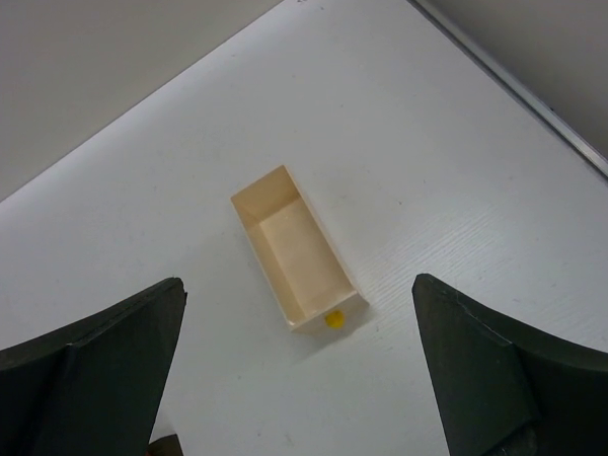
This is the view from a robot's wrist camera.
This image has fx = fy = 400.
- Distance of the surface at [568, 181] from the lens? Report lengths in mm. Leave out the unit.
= 411
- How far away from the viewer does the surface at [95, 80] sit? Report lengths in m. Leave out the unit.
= 0.579
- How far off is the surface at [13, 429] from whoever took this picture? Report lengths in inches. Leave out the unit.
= 2.6
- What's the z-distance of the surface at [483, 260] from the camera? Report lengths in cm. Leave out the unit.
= 41.1
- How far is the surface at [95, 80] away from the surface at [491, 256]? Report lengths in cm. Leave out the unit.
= 57.7
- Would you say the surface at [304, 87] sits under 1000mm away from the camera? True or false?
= true
